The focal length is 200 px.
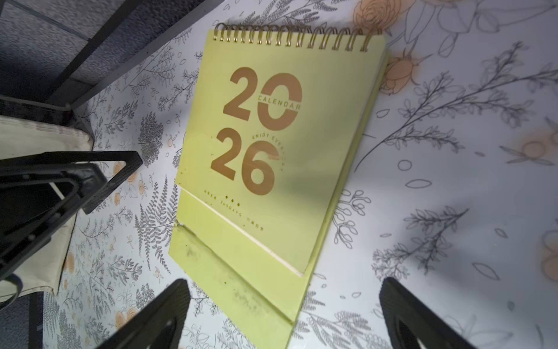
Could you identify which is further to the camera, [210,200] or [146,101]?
[146,101]

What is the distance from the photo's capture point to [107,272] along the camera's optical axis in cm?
30.5

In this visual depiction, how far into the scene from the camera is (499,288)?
0.284ft

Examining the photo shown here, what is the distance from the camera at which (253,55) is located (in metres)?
0.150

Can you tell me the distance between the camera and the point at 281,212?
0.134 m

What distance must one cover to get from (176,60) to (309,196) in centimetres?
21.4

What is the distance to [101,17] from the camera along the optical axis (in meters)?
0.264

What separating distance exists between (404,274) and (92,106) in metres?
0.498

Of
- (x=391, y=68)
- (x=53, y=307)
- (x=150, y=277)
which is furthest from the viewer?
(x=53, y=307)

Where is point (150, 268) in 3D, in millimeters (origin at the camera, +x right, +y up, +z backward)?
(-155, -106, -242)

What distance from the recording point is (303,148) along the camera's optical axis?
0.126 m

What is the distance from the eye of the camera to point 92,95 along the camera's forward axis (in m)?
0.407

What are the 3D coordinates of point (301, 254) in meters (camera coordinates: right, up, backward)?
(0.014, -0.047, -0.124)

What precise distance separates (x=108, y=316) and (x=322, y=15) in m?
0.444

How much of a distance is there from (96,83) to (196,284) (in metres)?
0.439

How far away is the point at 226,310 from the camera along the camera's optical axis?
0.563 ft

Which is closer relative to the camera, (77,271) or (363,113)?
(363,113)

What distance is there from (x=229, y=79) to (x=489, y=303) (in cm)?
20.1

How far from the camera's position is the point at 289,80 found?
0.436ft

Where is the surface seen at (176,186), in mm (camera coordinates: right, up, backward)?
(-112, -12, -219)

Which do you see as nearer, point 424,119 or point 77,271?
point 424,119

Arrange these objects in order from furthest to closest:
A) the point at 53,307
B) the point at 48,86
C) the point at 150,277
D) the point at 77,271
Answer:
the point at 53,307
the point at 48,86
the point at 77,271
the point at 150,277

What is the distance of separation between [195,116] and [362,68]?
14.4 cm
